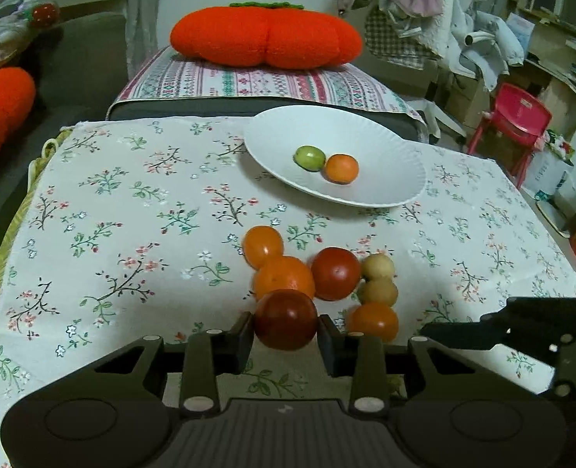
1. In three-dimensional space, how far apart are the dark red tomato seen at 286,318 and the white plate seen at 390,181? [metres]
0.237
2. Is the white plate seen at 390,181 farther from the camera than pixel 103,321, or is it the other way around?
white plate seen at 390,181
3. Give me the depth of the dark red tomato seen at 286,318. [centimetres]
14.0
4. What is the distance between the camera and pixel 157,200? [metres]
0.270
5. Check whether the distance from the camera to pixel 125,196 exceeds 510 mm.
No
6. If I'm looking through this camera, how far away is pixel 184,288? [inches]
8.2
